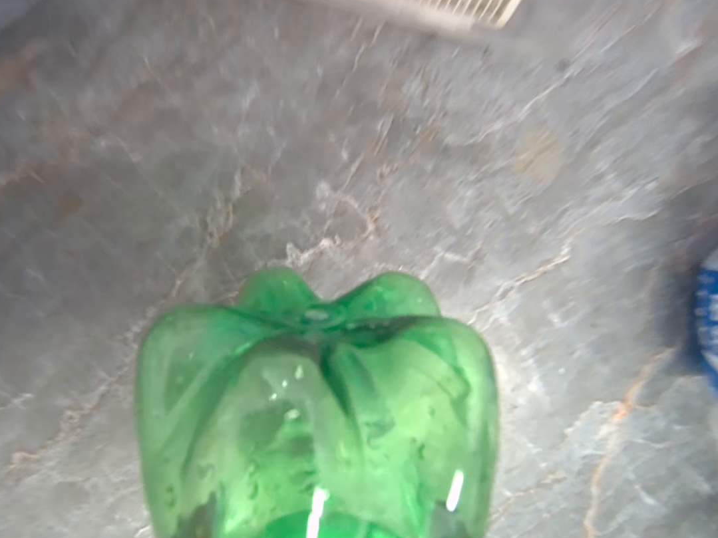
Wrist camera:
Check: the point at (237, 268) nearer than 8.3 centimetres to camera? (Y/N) N
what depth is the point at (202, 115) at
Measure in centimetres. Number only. 16.4
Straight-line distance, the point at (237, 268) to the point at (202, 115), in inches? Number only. 2.2
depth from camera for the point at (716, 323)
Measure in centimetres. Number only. 17.7
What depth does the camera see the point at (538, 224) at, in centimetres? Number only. 19.0
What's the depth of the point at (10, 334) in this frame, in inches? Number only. 6.0
